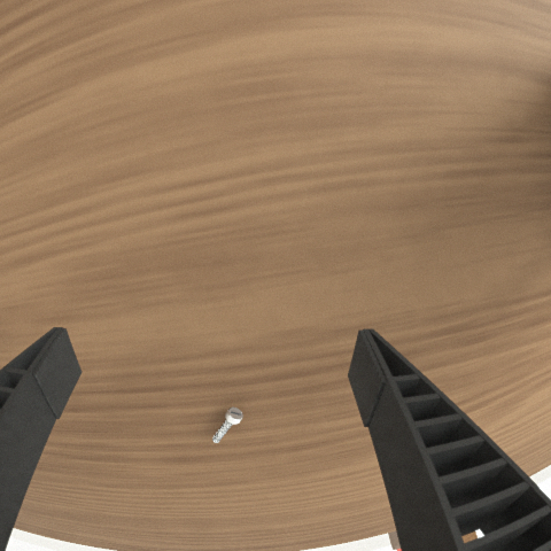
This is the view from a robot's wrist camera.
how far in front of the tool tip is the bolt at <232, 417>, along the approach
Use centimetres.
That'd be 5 cm.

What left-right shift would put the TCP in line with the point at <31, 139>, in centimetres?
8 cm to the left, approximately.

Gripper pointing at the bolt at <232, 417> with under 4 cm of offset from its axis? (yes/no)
no

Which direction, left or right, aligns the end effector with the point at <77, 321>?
My answer: left.

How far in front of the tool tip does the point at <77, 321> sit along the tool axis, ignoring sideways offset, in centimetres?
Roughly 5 cm ahead of the tips.

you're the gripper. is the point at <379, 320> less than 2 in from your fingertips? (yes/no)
no

